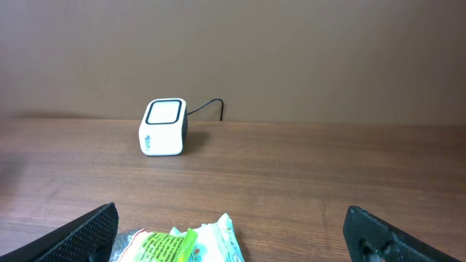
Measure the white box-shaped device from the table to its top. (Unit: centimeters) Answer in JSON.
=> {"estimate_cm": 8.5}
